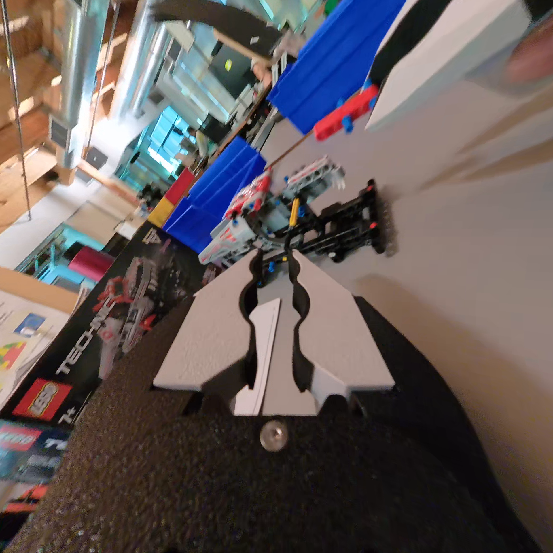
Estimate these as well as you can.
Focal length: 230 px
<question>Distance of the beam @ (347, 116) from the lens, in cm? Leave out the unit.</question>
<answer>13</answer>
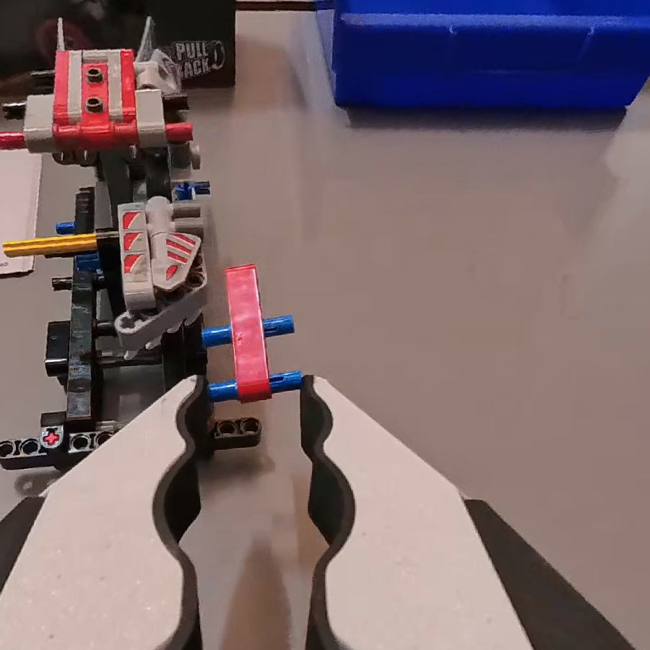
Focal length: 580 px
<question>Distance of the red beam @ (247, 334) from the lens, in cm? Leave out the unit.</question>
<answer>15</answer>
